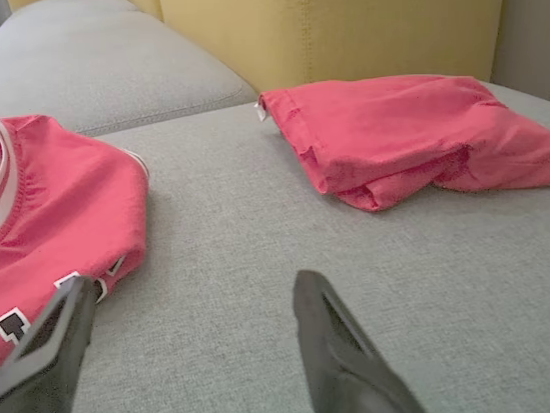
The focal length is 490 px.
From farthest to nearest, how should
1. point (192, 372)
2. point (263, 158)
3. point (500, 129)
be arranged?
point (263, 158) → point (500, 129) → point (192, 372)

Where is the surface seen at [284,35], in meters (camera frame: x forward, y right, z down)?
(0.707, 0.010, -0.231)

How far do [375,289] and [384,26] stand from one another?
51.7 centimetres

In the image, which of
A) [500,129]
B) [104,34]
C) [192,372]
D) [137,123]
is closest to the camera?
[192,372]

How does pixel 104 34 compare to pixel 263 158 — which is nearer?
pixel 263 158

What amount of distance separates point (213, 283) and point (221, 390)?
0.067 metres

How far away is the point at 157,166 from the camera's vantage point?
385 millimetres

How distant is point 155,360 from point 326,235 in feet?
0.409

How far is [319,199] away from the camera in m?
0.326

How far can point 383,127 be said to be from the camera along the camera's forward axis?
1.095 feet

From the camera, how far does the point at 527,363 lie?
0.714 ft

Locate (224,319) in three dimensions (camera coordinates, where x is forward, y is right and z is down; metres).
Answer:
(0.239, -0.025, 0.056)

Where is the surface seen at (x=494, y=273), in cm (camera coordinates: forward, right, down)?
(26.4, 10.7, 3.4)

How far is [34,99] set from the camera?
0.708 meters

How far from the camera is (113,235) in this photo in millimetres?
256

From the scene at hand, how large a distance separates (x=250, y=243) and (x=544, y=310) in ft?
0.476

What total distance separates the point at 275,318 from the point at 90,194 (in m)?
0.138

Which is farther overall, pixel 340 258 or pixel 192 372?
pixel 340 258

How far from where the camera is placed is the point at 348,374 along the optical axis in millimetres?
84

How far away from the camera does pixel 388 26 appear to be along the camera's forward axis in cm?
68.8

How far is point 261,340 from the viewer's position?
8.99 inches

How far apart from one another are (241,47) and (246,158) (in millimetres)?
528

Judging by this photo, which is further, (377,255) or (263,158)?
(263,158)
